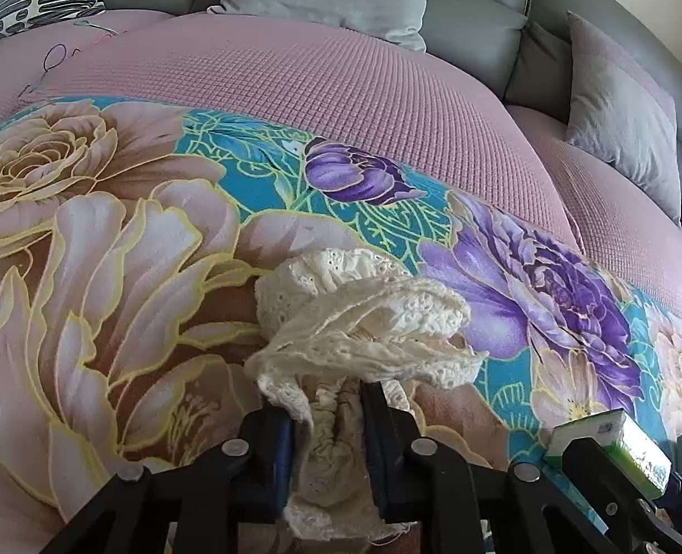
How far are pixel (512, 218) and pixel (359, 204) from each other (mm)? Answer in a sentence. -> Taking depth into account, pixel (512, 218) and pixel (359, 204) are 140 millimeters apart.
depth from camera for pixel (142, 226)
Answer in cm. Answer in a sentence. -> From the lens, pixel (142, 226) is about 14.3 centimeters away.
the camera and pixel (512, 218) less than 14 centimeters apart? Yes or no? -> No.
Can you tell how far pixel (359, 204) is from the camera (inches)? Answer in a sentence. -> Along the camera's viewing axis, pixel (359, 204) is 7.7 inches out.
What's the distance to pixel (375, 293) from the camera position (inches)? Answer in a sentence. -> The range from the camera to pixel (375, 293) is 4.5 inches.
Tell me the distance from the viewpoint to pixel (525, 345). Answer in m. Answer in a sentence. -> The estimated depth of pixel (525, 345) from the camera is 0.168 meters.
